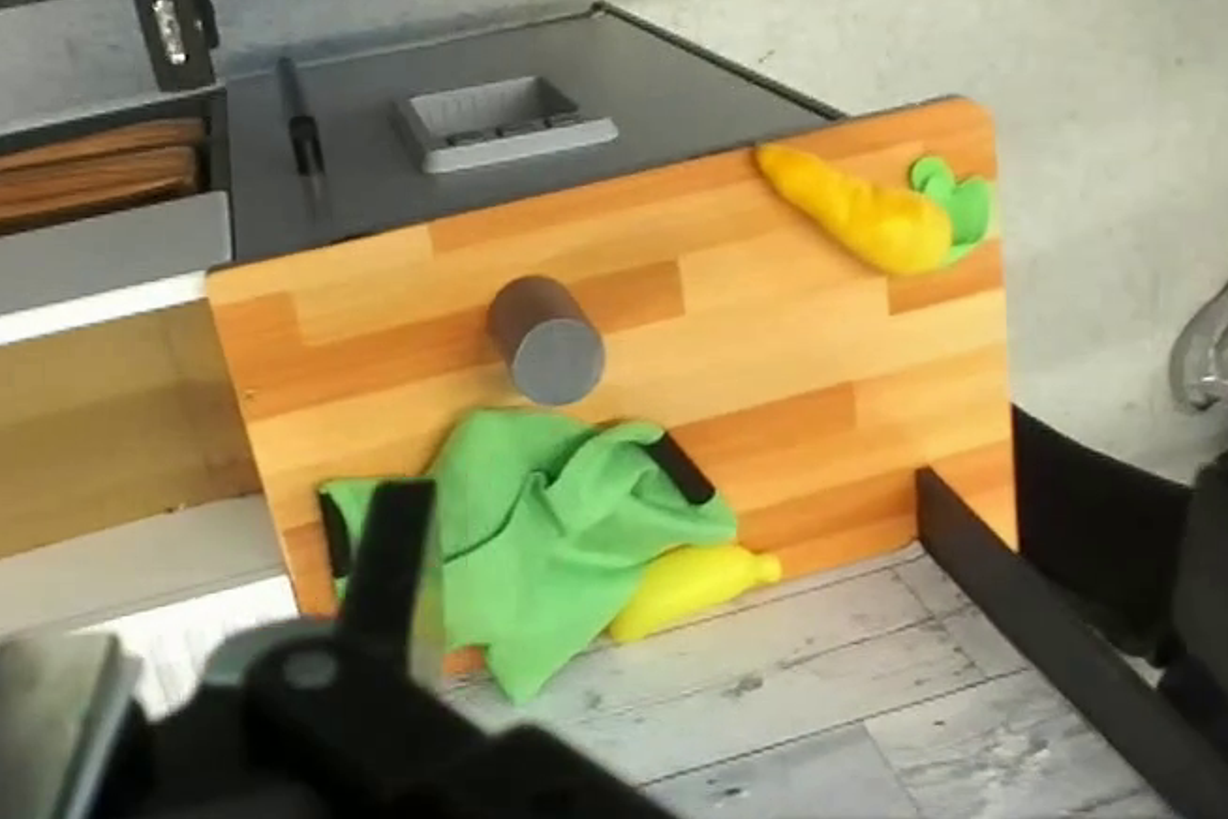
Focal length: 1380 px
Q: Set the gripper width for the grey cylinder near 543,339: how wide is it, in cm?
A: Around 4.3 centimeters
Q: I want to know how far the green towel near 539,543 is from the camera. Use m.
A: Around 0.687 meters
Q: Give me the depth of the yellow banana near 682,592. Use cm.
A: Around 71.9 centimeters
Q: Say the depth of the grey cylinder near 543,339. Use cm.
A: Around 61.9 centimeters
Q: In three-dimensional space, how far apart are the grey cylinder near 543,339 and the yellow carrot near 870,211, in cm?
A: Around 16.8 centimeters
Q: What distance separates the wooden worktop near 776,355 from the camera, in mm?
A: Around 715 millimeters
